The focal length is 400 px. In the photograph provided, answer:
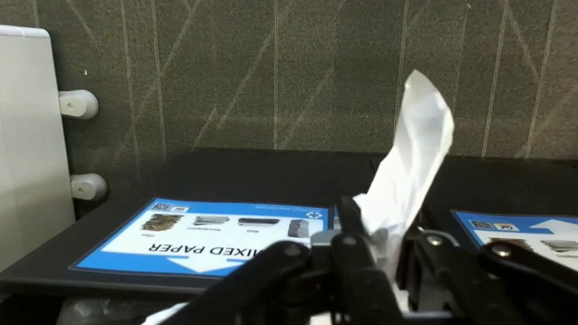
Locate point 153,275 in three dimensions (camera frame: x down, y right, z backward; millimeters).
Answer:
(122, -147, -434)

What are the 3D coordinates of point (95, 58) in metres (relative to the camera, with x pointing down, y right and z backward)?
(-0.270, -0.503, -1.055)

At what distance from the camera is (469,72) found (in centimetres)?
97.2

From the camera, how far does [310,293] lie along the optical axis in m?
0.119

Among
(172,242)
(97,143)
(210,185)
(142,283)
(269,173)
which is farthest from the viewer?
(97,143)

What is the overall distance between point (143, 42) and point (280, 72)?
35.8 cm

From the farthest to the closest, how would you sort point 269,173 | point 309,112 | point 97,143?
point 97,143 → point 309,112 → point 269,173

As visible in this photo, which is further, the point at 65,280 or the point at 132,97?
the point at 132,97

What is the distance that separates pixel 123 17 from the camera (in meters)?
1.021

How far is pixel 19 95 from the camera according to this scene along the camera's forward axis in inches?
36.01

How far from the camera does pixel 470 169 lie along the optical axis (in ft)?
2.870

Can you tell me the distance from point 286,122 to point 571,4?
71.5 centimetres

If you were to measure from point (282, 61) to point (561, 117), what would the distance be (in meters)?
0.704

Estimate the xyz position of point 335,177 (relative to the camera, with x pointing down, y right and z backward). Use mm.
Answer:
(30, 94, -795)

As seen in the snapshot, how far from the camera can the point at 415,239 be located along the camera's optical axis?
12.9 centimetres

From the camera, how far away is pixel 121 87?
42.01 inches

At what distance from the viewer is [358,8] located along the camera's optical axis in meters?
0.960

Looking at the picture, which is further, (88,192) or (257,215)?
(88,192)

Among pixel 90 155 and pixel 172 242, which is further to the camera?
pixel 90 155

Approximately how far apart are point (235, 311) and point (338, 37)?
0.960 m

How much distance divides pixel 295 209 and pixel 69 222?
77.1 centimetres

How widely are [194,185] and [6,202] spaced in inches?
18.50

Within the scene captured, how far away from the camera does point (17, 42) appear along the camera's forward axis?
0.906 meters
